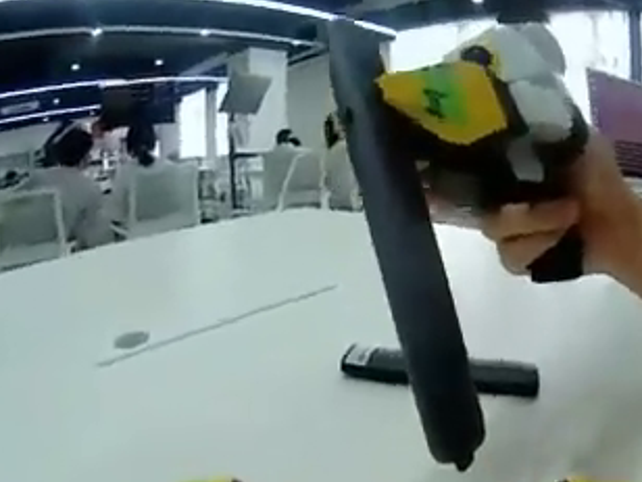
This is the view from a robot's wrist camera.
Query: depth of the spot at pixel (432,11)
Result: 4.83 m
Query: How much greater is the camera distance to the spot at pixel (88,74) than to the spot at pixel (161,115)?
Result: 2.63 m
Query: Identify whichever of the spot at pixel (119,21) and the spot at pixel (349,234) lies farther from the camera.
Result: the spot at pixel (119,21)
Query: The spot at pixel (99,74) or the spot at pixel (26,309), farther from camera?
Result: the spot at pixel (99,74)
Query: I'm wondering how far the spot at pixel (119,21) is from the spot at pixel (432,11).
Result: 3.87 m
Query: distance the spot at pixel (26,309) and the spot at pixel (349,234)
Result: 0.60 m
